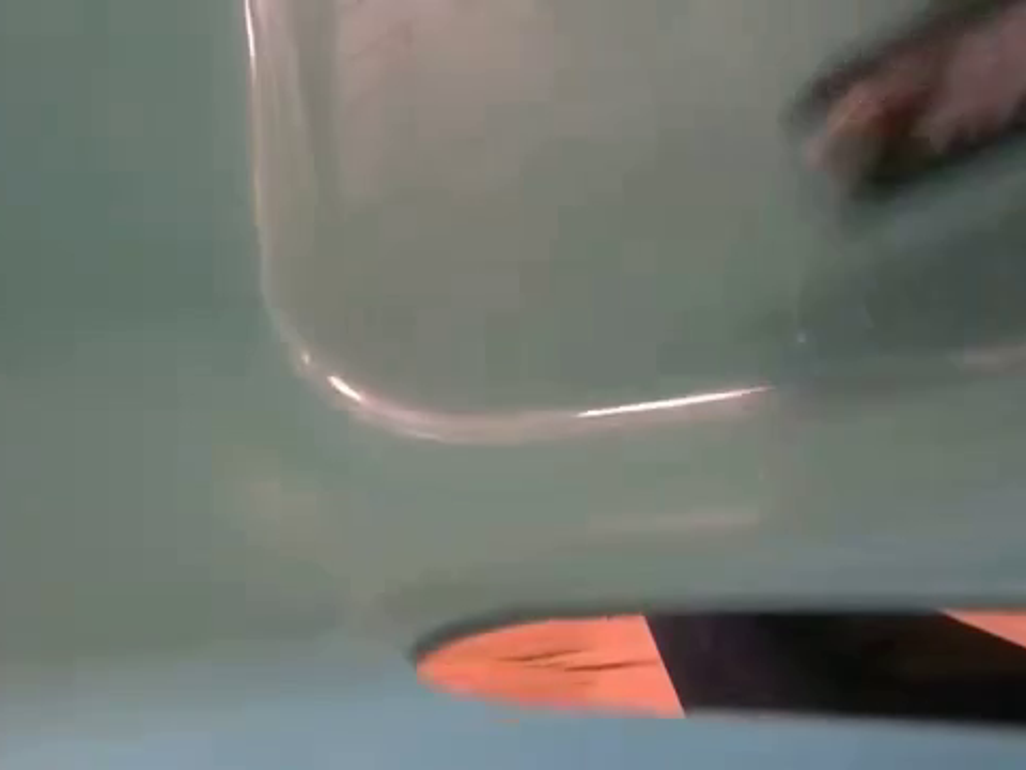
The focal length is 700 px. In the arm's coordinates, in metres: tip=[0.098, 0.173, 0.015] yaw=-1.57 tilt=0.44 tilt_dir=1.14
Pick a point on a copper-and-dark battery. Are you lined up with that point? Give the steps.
Copper-and-dark battery: at (984, 73)
Going straight down, the gripper lands at: (533, 464)
Gap right in the image ≈ 0.065 m
Gap up in the image ≈ 0.066 m
Image right, in the arm's axes = (cos(yaw), sin(yaw)) = (cos(-1.57), sin(-1.57)) = (0.001, -1.000)
Image up, in the arm's axes = (-sin(yaw), cos(yaw)) = (1.000, 0.001)
Move = gap right × image right + gap up × image up = 0.065 × (0.001, -1.000) + 0.066 × (1.000, 0.001) = (0.066, -0.065) m
New position = tip + move = (0.098, 0.173) + (0.066, -0.065) = (0.164, 0.108) m
Distance to move = √(0.066² + (-0.065)²) = 0.093 m
Lined up (within 0.02 m)? 0.093 ≥ 0.02, so no
